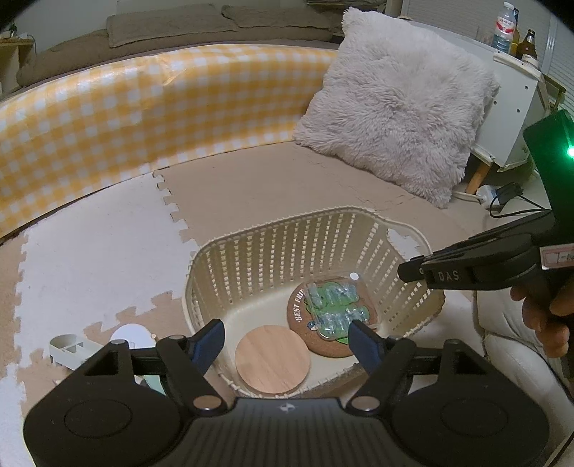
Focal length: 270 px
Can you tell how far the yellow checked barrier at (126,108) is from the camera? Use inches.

about 12.3 inches

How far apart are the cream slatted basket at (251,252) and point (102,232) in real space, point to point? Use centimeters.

about 26.4 centimeters

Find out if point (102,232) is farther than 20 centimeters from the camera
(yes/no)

yes

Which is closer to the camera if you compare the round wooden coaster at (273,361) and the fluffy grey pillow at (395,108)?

the round wooden coaster

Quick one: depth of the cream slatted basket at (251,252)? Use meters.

about 0.236 meters

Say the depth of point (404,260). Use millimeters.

about 239 millimeters

